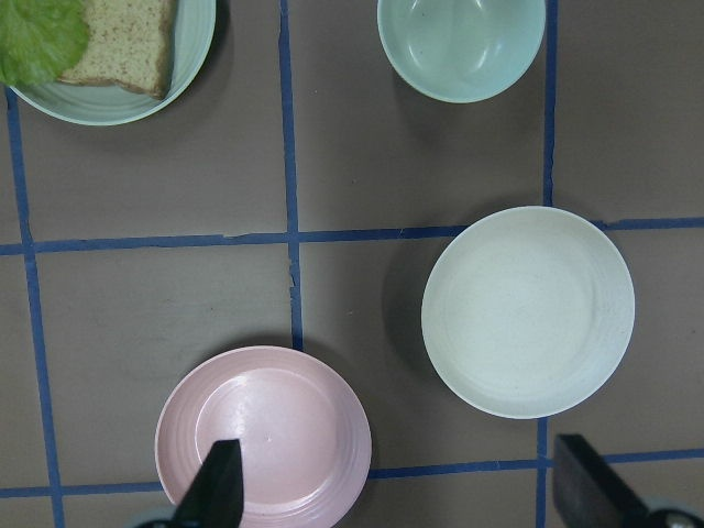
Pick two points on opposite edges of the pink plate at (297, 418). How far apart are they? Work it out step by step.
Physical size ≈ 20.6 cm
Opposite edges: (156, 437), (370, 437)
Apparent size = 370 − 156 = 214 px
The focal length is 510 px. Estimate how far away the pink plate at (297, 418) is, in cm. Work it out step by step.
Distance = focal length × physical size ÷ apparent size = 510 × 20.6 ÷ 214 = 49.1 cm
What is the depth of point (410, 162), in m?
0.479
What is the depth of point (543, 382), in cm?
50.6
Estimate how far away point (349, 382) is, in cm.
50.7
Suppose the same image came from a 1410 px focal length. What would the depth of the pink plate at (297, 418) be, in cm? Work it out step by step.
Distance = focal length × physical size ÷ apparent size = 1410 × 20.6 ÷ 214 = 135.7 cm
